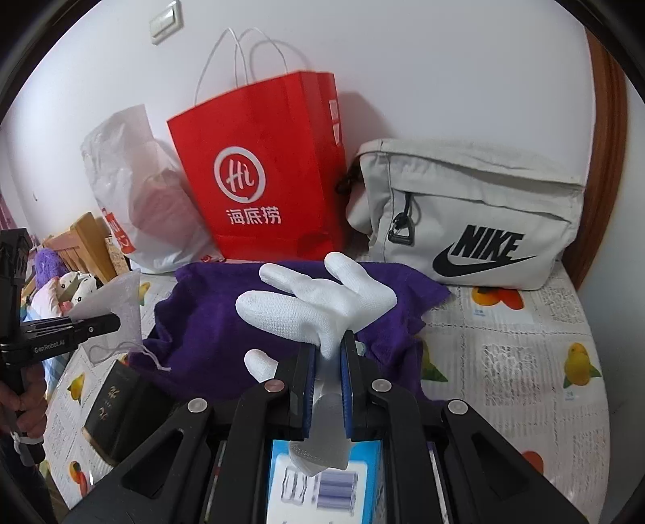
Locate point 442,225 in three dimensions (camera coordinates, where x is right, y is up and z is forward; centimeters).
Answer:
(13.3, 5.6, 26.3)

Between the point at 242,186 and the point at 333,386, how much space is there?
0.968ft

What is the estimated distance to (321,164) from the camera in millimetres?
284

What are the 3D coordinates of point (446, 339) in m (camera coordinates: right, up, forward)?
(0.138, -0.076, 0.258)

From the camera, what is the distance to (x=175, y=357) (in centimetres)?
27.5

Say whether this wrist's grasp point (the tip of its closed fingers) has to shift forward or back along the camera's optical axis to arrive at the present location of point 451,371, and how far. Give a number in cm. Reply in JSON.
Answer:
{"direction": "forward", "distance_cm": 9.8}

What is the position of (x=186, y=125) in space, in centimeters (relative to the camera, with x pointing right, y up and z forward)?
(-20.4, 21.3, 26.7)

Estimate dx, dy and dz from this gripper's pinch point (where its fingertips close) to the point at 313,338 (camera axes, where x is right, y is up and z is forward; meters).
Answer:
(-0.008, 0.006, -0.015)

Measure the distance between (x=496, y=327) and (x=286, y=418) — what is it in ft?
0.954

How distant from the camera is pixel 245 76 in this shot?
304 millimetres

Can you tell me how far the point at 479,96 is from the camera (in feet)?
0.824

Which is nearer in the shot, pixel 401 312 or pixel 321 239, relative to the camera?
pixel 401 312

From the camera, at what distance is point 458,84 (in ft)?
0.821

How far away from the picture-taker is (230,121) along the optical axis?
0.830 ft

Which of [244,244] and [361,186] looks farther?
[244,244]

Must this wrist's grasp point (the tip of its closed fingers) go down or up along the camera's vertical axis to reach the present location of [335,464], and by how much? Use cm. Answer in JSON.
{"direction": "down", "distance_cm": 5.5}

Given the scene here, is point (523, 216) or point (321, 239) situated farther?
point (321, 239)

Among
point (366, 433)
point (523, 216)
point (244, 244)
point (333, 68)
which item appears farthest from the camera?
point (244, 244)

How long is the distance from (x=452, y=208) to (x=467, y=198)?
0.022m

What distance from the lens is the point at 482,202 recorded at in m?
0.238

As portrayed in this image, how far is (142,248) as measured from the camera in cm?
35.5

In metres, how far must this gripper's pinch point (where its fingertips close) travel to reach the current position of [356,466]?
0.095

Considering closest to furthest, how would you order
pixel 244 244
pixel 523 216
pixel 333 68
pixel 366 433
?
pixel 366 433
pixel 523 216
pixel 333 68
pixel 244 244

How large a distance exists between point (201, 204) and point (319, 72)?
275mm

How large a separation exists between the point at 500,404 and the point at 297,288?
23.7cm

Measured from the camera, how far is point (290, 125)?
246mm

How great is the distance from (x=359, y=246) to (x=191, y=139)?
0.314 m
